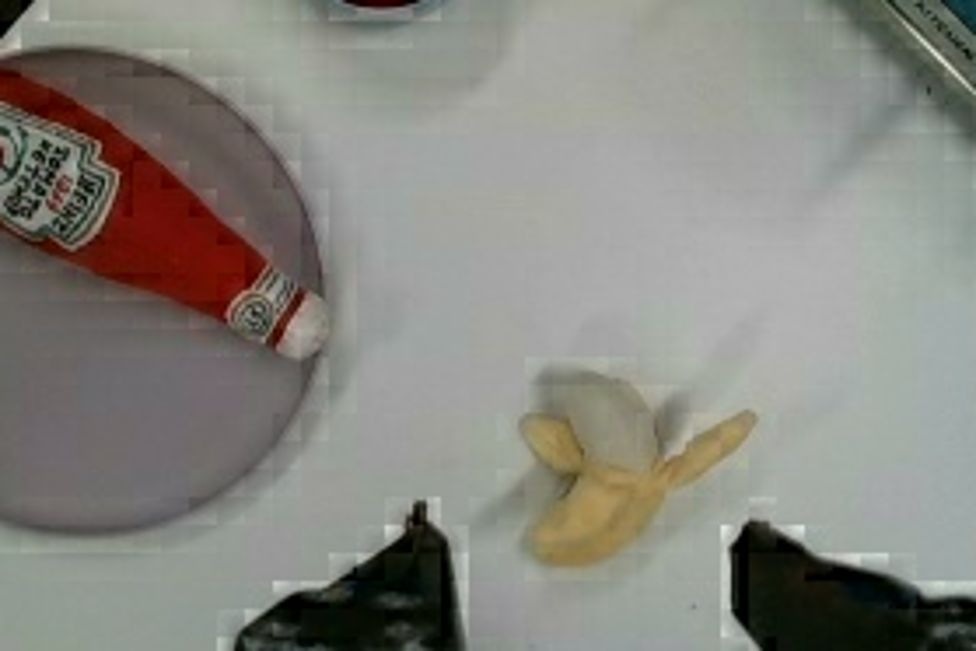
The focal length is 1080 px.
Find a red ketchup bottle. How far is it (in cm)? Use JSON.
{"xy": [19, 152], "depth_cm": 52.5}
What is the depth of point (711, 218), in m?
0.567
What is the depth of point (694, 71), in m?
0.568
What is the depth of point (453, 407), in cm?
56.6
